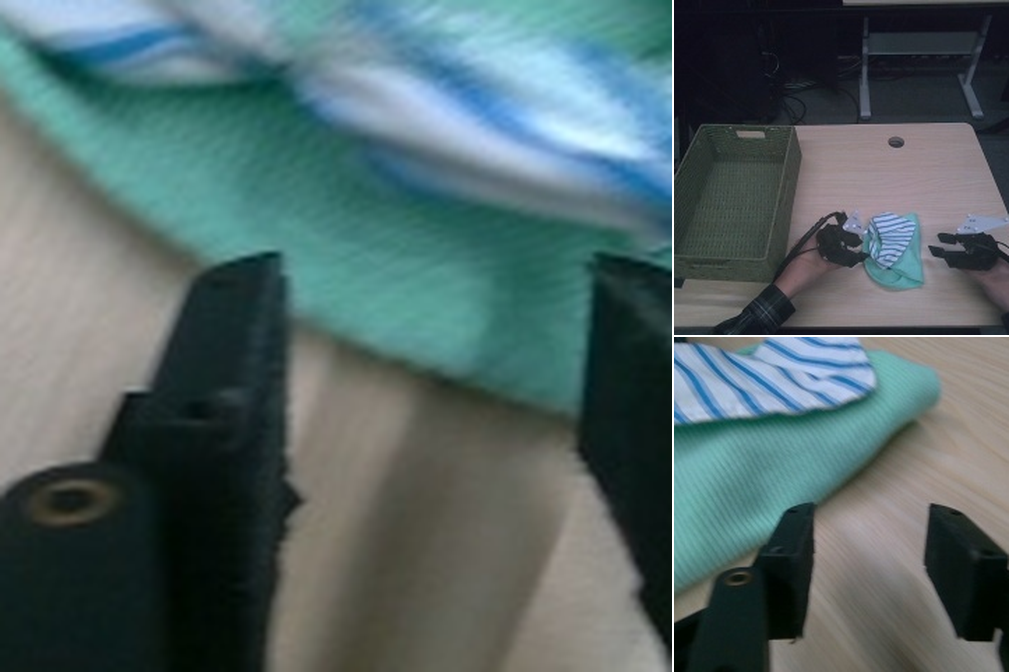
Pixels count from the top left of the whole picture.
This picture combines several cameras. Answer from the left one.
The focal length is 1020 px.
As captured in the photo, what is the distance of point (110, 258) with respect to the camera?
128 millimetres

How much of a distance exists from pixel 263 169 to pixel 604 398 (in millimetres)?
55

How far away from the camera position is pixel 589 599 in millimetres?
117

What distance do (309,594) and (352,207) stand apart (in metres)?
0.046

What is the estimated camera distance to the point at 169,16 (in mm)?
117

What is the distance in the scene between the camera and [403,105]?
87 mm

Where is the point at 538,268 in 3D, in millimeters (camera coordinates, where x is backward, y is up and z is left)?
(-107, 7, -21)

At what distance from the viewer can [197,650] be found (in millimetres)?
76

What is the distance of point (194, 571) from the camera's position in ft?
0.244

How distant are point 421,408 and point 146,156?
0.151 ft

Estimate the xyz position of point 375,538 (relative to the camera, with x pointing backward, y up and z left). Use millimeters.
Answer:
(-119, -23, -5)

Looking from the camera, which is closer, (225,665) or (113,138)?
(225,665)

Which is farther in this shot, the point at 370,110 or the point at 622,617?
the point at 622,617

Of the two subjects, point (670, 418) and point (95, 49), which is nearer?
point (670, 418)

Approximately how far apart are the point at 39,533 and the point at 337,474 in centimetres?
5.8

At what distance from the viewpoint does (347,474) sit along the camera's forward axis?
4.77 inches

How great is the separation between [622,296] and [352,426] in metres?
0.044

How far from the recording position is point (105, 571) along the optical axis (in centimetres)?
6.4

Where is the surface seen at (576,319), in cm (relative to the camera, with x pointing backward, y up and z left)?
(-10.8, 0.2, -2.6)

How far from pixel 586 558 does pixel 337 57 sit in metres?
0.066

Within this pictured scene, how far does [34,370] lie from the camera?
12.4cm
